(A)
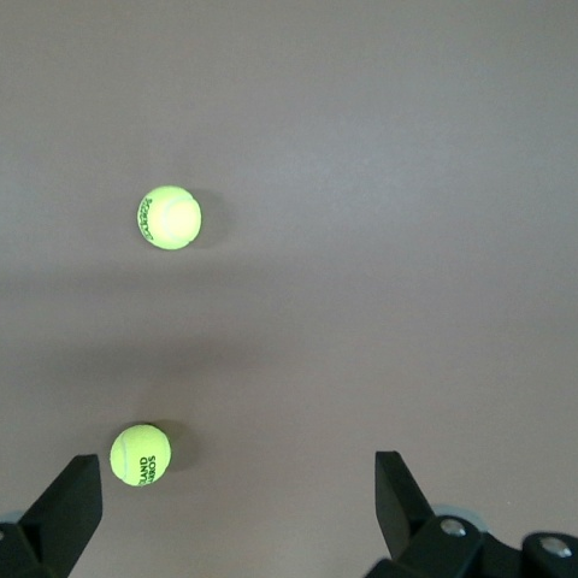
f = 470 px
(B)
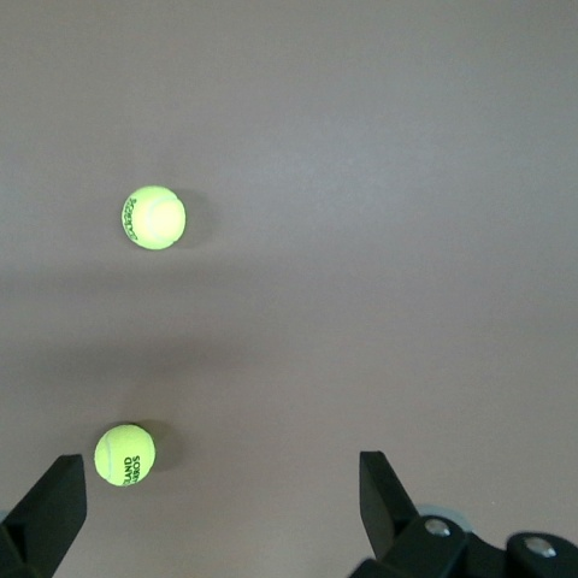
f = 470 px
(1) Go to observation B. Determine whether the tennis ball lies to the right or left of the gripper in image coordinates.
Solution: left
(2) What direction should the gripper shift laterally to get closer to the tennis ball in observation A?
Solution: left
